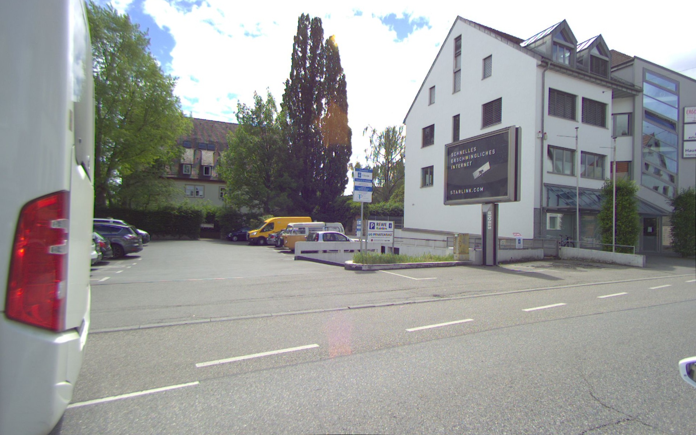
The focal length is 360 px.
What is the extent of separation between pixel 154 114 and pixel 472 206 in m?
24.2

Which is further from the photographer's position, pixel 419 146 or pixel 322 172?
pixel 322 172

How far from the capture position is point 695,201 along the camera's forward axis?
22942 mm

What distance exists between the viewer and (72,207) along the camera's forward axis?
1687mm

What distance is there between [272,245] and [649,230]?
26825 millimetres

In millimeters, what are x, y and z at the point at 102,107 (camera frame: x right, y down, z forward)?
(-1333, -581, 1915)

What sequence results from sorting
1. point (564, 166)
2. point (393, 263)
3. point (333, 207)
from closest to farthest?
point (393, 263) → point (564, 166) → point (333, 207)

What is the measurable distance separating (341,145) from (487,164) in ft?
105

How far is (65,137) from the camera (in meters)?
1.72

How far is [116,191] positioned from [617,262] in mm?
19001

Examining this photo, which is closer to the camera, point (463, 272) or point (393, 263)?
point (463, 272)

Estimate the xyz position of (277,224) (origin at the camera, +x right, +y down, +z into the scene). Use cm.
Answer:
(-658, 42, 3198)

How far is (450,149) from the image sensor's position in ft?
55.3

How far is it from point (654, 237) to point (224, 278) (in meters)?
27.4

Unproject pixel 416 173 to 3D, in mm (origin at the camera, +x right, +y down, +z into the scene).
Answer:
(5589, -3782, 30194)

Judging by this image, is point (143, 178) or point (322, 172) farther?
point (322, 172)

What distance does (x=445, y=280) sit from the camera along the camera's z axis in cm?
1005

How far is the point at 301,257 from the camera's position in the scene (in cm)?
1797

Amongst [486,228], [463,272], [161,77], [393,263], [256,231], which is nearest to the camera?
[161,77]

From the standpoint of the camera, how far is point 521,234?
20.7 meters

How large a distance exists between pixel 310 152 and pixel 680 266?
3662 cm

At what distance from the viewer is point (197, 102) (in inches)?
82.4

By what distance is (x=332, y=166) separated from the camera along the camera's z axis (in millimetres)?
44318
